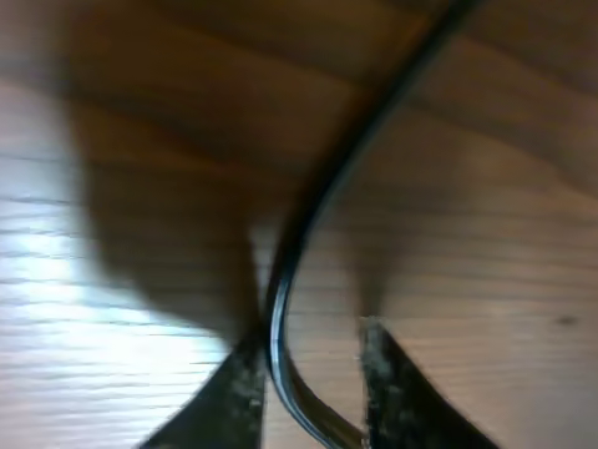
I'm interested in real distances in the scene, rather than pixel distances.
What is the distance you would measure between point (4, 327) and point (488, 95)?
104 mm

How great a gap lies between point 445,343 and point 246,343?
5.6 cm

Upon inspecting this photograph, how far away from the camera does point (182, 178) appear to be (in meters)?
0.07

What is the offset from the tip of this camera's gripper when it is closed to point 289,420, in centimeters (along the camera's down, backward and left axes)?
(1.9, -1.4, 0.4)

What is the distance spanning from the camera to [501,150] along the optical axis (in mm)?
84

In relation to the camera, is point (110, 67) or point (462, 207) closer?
point (110, 67)

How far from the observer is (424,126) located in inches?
3.08

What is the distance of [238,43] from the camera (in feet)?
0.21

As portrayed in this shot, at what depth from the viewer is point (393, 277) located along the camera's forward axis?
94 mm

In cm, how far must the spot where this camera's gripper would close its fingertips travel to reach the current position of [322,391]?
1.6

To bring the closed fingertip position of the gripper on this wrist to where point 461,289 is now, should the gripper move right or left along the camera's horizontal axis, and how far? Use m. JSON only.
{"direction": "right", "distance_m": 0.040}

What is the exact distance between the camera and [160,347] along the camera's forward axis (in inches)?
3.49

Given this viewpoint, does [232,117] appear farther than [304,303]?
No

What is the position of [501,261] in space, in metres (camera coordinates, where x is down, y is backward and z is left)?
(0.009, -0.099, -0.050)

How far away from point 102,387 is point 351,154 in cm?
7.4

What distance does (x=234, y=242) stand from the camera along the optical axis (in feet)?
0.27

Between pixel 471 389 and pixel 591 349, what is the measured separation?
1.64 inches

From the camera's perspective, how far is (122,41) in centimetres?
6.1

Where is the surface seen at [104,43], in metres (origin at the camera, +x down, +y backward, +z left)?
(-0.027, -0.061, 0.029)

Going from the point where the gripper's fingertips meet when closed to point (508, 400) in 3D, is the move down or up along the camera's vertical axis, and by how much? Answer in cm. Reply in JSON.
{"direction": "down", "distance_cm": 2.2}

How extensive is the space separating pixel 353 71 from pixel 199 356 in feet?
0.23

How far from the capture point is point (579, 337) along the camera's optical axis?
0.12m

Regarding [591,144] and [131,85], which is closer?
[131,85]

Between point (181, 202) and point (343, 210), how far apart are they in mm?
32

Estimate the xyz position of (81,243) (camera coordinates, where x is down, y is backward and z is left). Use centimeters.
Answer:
(0.4, -7.4, 4.0)
